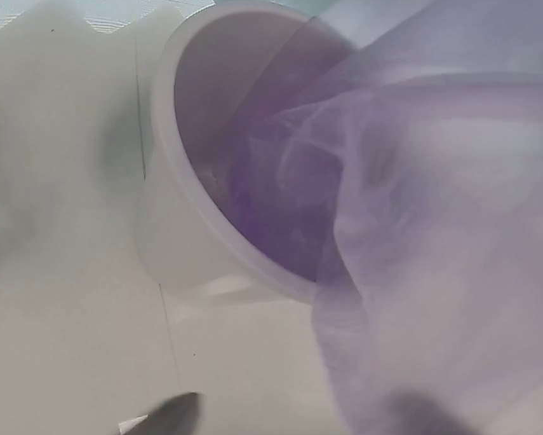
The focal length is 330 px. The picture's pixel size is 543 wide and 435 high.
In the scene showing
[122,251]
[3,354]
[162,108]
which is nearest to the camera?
[162,108]

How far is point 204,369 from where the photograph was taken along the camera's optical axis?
1.167 feet

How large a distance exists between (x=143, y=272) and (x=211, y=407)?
0.176 m

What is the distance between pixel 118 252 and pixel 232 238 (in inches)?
9.80

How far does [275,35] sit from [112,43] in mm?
309

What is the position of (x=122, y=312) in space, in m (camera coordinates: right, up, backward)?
(-0.160, -0.101, -0.330)

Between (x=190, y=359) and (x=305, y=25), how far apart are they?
0.354 m

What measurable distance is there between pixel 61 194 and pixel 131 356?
19.3 centimetres

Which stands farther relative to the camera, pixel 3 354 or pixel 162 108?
pixel 3 354

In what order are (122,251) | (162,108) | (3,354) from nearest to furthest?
(162,108) → (3,354) → (122,251)

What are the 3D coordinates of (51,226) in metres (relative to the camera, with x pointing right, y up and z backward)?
(-0.237, -0.008, -0.319)

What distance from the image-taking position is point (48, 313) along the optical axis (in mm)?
290

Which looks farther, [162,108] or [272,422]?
[272,422]

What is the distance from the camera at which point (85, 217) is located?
0.341 meters

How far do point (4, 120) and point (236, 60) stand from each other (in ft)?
0.961

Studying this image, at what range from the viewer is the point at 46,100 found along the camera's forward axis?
1.160 ft

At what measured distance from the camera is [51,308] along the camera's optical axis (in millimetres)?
294

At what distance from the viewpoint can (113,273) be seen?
0.338m

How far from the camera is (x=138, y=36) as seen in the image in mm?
452

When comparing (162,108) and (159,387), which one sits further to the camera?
(159,387)

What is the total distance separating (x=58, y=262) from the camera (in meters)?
0.312

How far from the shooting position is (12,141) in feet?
1.048

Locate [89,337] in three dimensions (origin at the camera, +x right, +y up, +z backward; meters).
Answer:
(-0.189, -0.122, -0.304)
